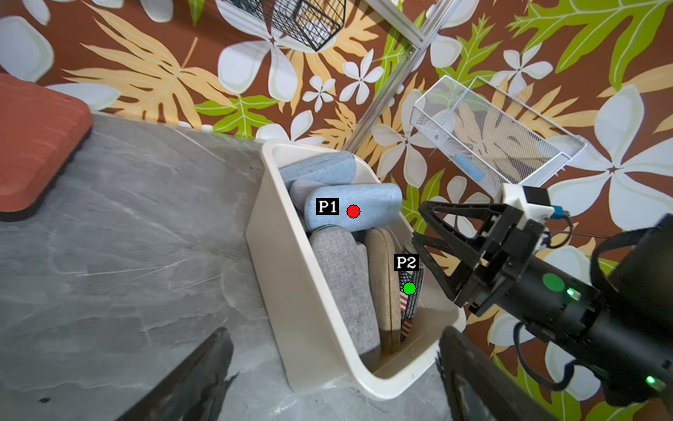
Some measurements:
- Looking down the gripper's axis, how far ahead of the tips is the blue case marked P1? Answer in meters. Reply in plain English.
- The forward distance from the fingertips along the approach axis to the blue case marked P1 is 0.206 m.
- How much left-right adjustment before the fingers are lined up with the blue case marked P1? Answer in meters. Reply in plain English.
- I need to move sideways to line up with the blue case marked P1, and the move is 0.024 m to the right.
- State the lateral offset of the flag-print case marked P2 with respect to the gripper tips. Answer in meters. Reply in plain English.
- The horizontal offset in the image from the tool tip to the flag-print case marked P2 is 0.106 m to the right.
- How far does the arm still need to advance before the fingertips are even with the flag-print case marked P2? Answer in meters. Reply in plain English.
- The flag-print case marked P2 lies ahead of the gripper tips, along the gripper axis, by 0.187 m.
